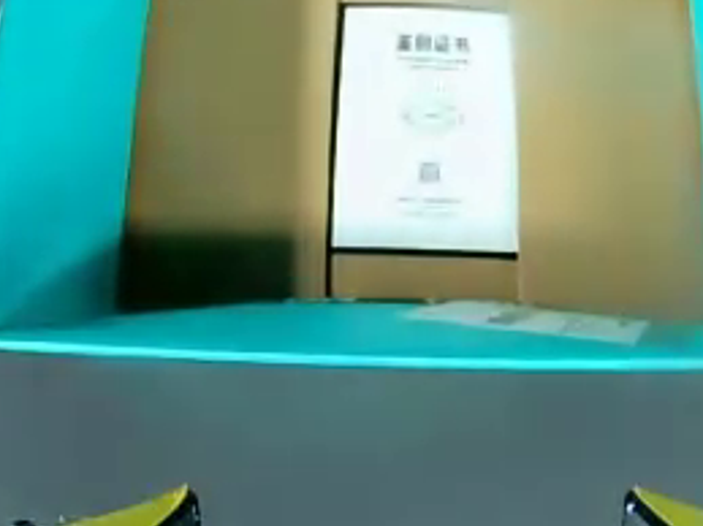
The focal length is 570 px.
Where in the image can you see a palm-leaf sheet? I can't see the palm-leaf sheet here.
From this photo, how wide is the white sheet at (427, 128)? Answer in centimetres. Approximately 11.2 cm.
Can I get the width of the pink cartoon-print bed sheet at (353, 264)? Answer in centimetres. I can't see the pink cartoon-print bed sheet here.
